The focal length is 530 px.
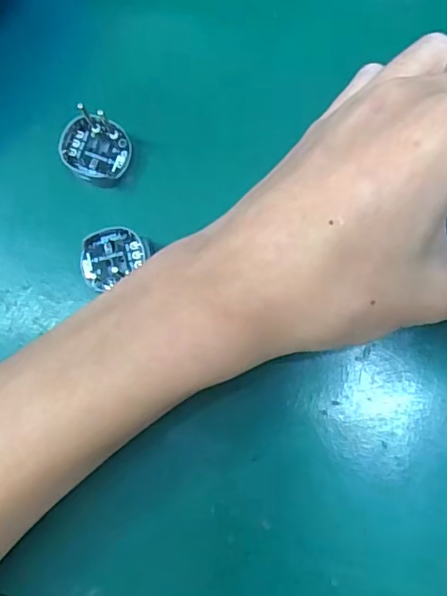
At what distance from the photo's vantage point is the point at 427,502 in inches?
7.74

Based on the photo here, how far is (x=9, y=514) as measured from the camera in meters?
0.173

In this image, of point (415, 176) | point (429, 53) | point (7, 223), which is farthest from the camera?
point (7, 223)

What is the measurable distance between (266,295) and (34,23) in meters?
0.169

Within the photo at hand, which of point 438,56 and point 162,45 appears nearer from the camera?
point 438,56

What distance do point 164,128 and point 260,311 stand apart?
10.4cm

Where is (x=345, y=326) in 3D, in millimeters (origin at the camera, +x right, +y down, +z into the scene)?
(38, 9, 165)

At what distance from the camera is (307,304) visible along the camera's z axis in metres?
0.161

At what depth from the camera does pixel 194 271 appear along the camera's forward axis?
16.7 centimetres

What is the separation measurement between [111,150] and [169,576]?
0.168 m

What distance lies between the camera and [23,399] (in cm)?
16.3

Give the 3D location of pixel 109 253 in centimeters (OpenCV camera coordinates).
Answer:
(-4.5, -1.8, 20.9)

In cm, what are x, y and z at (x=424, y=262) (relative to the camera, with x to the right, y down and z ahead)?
(6.3, -1.1, 16.7)

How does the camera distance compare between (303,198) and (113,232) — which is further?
(113,232)

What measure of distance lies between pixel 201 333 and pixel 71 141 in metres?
0.110

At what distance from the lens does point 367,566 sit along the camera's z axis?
7.68 inches

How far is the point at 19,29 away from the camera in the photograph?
0.758 ft

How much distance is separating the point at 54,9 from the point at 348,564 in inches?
10.12

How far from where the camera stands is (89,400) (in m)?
0.159

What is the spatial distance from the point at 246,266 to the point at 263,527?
0.338ft

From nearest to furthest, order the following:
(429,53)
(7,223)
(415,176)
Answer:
(415,176), (429,53), (7,223)

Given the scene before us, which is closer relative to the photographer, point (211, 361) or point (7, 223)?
point (211, 361)

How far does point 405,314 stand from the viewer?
0.559 ft
